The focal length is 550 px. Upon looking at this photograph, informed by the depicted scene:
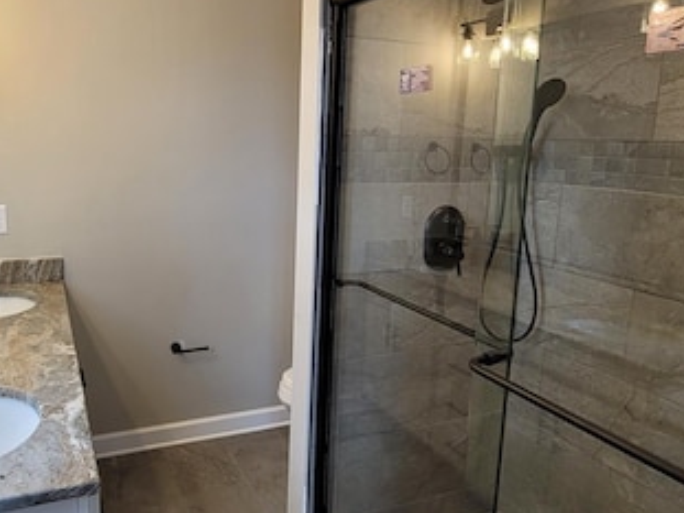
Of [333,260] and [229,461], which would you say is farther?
[229,461]

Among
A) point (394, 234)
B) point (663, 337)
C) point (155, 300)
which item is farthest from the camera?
point (155, 300)

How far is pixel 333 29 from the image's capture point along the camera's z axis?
173 centimetres

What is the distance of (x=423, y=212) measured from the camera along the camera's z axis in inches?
86.6

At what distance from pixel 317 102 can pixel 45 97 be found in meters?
1.32

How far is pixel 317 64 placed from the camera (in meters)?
1.74

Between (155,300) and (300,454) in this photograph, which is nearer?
(300,454)

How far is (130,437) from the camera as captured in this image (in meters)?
2.67

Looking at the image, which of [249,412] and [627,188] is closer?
[627,188]

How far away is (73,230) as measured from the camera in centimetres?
238

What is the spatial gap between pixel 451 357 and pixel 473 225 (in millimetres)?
517

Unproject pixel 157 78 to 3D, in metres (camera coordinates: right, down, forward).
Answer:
(-0.87, -0.83, 2.42)

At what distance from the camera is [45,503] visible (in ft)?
3.37

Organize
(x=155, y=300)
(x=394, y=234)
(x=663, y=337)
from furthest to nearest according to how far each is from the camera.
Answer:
(x=155, y=300) > (x=394, y=234) > (x=663, y=337)

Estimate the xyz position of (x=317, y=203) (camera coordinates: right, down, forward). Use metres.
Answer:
(-0.09, -0.18, 1.81)

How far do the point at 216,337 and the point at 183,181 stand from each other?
2.73 feet

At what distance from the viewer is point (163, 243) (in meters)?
2.59

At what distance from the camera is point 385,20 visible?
6.00ft

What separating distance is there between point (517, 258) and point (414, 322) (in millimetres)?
453

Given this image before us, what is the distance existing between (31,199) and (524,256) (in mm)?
2038

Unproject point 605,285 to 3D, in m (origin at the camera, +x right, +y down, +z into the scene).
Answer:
(0.82, 0.09, 1.92)

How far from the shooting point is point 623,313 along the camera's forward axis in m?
1.90

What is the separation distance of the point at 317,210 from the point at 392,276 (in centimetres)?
52
